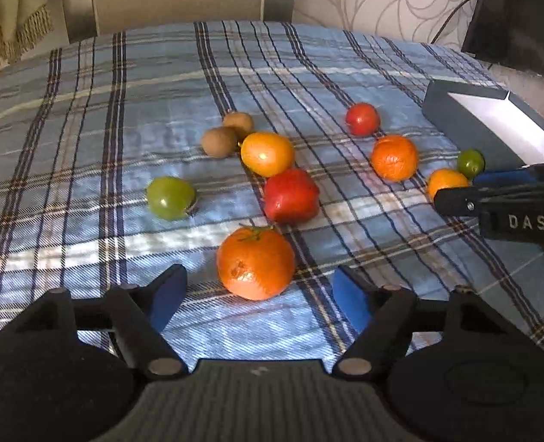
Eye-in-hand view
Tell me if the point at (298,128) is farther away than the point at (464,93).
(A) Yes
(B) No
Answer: B
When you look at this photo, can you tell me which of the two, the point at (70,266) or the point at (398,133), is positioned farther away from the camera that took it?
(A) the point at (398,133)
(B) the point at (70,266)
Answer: A
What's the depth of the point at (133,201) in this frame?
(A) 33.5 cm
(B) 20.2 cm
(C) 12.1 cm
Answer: B
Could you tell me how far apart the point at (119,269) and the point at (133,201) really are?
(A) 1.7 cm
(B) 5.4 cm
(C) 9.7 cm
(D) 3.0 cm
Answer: B
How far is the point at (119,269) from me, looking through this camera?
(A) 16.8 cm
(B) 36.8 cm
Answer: A
